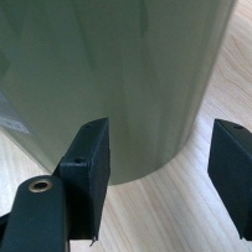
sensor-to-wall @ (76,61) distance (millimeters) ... 104
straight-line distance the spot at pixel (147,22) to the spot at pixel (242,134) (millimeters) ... 51
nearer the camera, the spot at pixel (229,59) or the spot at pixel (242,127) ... spot at pixel (242,127)
